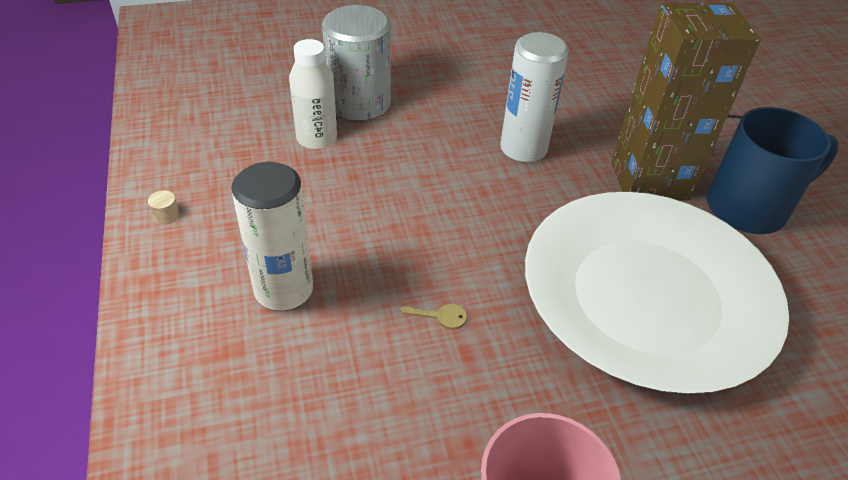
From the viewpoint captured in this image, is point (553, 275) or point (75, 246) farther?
point (75, 246)

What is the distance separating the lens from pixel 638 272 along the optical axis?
2.179 feet

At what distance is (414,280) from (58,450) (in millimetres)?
893

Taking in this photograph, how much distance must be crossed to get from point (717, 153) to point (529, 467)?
474 mm

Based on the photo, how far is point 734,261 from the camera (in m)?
0.66

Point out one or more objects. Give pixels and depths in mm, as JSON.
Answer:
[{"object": "plate", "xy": [657, 292], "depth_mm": 648}, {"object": "box", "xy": [682, 97], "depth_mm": 641}]

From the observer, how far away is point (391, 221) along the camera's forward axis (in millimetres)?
703

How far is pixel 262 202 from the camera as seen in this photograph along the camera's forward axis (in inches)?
20.64

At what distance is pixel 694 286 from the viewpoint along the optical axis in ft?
2.15

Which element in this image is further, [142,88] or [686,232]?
[142,88]

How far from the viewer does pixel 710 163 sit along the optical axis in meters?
0.79

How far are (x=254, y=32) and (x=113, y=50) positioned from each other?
1340 mm

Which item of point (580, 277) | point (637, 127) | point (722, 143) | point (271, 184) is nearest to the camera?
point (271, 184)

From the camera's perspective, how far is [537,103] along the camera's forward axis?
0.71 metres

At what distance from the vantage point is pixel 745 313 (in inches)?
24.69

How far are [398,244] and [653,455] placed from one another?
0.29 meters

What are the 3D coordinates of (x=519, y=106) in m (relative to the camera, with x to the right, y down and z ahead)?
(0.098, -0.137, 0.721)

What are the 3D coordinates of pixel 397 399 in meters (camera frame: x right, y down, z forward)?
(-0.021, 0.129, 0.565)
